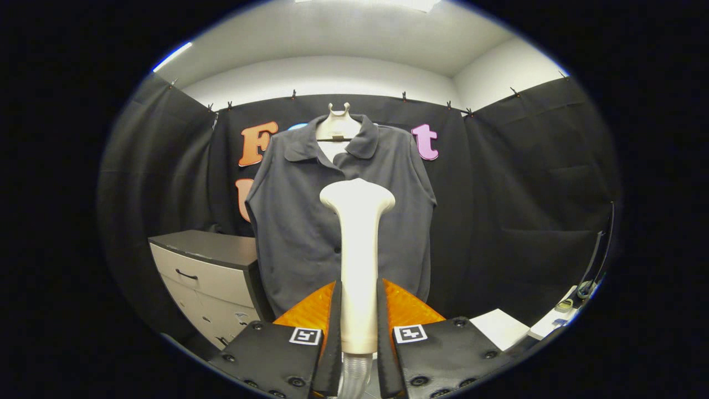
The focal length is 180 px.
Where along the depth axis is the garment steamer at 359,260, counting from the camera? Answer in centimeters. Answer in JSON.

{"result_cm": 14.4}

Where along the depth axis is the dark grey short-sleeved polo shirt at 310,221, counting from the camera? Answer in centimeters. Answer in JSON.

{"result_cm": 41.9}

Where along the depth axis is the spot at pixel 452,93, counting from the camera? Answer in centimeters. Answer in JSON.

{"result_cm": 133.9}

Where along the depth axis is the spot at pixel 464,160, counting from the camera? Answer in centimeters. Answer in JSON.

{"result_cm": 111.3}

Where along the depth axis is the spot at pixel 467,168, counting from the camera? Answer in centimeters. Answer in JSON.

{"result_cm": 111.3}

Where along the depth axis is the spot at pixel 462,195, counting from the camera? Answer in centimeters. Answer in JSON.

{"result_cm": 110.6}

